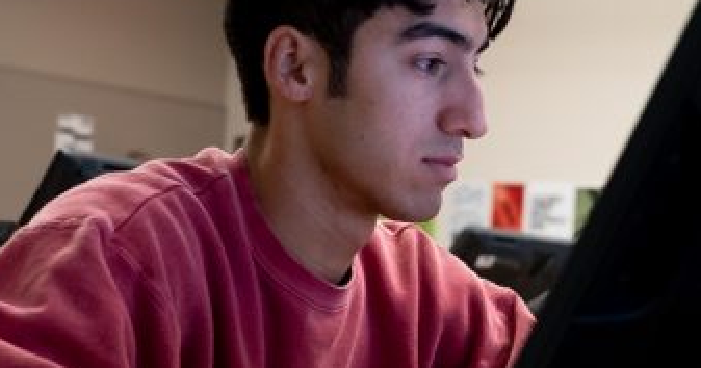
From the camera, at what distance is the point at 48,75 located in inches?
399

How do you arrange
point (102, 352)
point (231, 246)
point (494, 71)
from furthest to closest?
1. point (494, 71)
2. point (231, 246)
3. point (102, 352)

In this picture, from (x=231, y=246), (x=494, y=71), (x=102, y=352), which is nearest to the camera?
(x=102, y=352)

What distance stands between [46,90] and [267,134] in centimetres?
886

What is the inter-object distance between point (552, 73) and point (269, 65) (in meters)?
8.44

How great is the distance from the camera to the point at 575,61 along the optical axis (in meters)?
9.64

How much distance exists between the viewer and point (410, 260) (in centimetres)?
153

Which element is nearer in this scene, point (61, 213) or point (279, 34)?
point (61, 213)

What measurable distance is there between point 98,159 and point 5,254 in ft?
2.75

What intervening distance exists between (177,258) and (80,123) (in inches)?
363

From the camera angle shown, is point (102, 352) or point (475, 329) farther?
point (475, 329)

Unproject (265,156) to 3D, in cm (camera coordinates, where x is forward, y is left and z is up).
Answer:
(140, 7, 2)

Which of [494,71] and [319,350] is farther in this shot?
[494,71]

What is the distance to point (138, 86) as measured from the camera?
10.7 metres

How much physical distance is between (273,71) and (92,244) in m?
0.31

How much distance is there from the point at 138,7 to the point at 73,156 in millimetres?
8796

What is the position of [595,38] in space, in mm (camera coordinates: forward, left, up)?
(9533, -1371, 813)

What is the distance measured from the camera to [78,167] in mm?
1959

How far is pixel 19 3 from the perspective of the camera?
9.96 metres

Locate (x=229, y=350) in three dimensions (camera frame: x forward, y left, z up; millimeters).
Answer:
(1278, 89, -123)

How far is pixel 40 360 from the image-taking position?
1.06 meters

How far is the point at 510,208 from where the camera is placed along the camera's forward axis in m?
9.78

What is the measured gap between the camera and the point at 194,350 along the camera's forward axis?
49.2 inches
